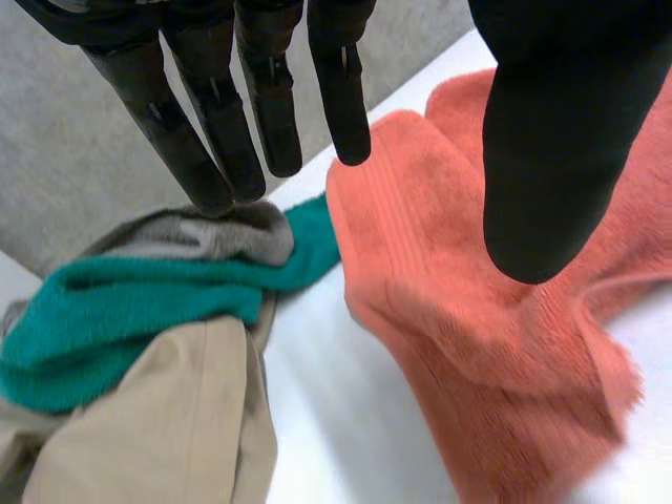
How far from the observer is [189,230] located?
0.336 m

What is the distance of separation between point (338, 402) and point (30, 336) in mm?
216

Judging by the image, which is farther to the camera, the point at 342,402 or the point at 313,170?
the point at 313,170

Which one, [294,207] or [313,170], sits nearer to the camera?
[294,207]

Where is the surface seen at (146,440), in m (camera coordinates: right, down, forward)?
(-0.118, 0.115, 0.254)

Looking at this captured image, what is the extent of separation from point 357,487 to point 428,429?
5.2cm

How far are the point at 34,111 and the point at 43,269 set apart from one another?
22.6 centimetres

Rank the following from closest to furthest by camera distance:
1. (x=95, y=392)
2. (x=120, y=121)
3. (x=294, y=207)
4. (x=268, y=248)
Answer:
1. (x=95, y=392)
2. (x=268, y=248)
3. (x=294, y=207)
4. (x=120, y=121)

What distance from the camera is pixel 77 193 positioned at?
59.4cm

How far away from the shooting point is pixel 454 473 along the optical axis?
207 millimetres

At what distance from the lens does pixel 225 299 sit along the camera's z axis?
0.328 meters

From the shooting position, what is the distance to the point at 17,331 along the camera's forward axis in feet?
0.953

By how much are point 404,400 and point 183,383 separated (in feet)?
0.472

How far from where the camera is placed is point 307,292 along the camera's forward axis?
1.276 ft

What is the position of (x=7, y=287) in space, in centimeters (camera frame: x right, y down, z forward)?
(-45.0, 4.3, 55.8)

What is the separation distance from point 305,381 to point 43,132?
518 millimetres

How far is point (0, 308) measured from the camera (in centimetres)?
53.7

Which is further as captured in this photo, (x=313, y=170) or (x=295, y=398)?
(x=313, y=170)

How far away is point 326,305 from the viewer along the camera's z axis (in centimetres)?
36.2

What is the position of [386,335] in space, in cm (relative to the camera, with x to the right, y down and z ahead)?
(3.4, 5.5, 28.3)

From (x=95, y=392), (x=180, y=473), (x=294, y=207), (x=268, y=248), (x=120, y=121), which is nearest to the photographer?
(x=180, y=473)

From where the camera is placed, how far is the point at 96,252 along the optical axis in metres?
0.377
